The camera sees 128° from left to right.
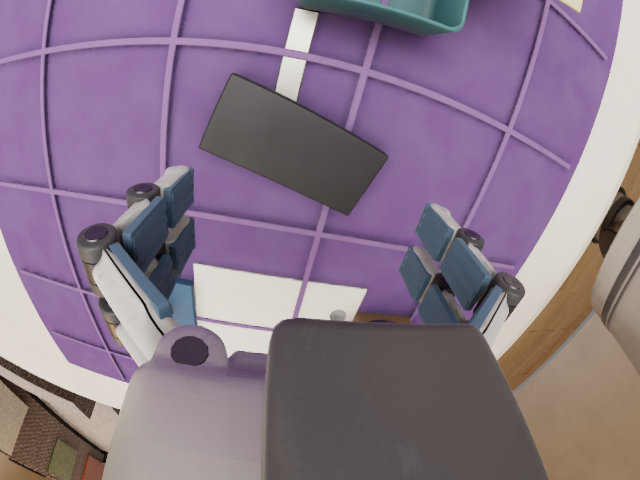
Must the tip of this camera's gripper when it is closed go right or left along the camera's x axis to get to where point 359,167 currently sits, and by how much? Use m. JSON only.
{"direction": "right", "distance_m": 0.036}

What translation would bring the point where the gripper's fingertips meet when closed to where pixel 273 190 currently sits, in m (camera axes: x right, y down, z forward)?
(-0.031, -0.032, 0.080)

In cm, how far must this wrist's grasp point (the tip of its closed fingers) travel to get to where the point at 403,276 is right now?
6.4

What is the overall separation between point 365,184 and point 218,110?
0.122 metres

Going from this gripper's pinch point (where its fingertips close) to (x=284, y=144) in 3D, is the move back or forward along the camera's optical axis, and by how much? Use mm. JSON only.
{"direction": "forward", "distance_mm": 45}

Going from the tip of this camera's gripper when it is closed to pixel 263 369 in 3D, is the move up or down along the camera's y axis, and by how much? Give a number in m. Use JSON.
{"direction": "down", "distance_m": 0.034}

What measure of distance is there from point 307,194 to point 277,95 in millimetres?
78

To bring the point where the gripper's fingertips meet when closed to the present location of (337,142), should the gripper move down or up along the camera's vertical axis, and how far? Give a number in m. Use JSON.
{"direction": "up", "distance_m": 0.061}

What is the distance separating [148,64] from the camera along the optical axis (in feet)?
0.526

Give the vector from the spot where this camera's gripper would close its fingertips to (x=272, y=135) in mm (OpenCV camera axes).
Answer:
(-27, -64, 40)

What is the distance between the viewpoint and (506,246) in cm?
28.3

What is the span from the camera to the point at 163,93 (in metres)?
0.171

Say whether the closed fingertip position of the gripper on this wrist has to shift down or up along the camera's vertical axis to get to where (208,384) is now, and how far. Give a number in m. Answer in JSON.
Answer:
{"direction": "down", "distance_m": 0.033}

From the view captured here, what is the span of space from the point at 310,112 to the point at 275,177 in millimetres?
54

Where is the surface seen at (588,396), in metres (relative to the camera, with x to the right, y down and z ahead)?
(2.714, 1.582, 1.672)

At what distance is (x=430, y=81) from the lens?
0.185 meters

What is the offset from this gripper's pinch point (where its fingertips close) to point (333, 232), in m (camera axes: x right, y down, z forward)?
(0.019, 0.002, 0.107)

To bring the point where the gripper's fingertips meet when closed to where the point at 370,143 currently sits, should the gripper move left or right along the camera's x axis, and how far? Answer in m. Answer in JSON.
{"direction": "right", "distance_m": 0.045}

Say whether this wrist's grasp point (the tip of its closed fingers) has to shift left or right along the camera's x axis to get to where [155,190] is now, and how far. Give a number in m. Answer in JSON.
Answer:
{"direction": "left", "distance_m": 0.058}

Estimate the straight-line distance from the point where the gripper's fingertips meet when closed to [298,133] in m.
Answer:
0.078
